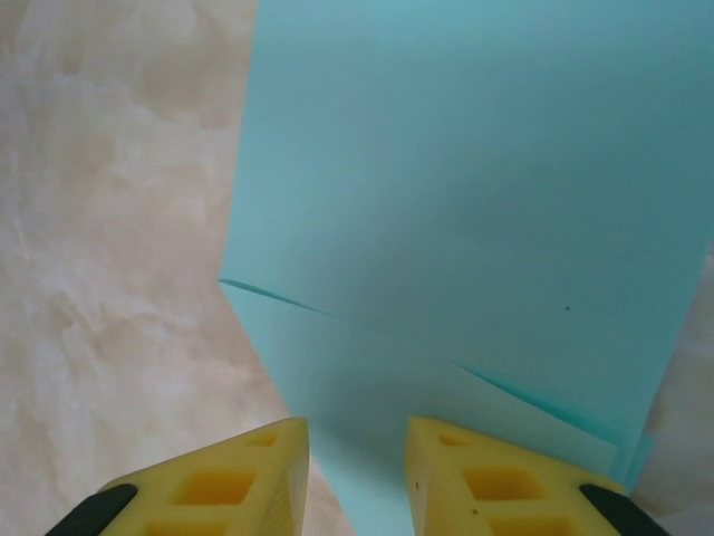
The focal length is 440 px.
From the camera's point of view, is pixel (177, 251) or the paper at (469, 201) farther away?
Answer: Pixel (177, 251).
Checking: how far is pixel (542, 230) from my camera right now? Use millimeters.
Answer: It's 75 mm away.
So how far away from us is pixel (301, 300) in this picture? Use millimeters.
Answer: 99 mm.
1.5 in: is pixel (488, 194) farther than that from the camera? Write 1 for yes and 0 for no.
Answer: 1
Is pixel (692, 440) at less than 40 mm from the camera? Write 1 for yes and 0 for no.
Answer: 0
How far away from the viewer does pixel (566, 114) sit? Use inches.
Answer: It's about 2.8 in away.
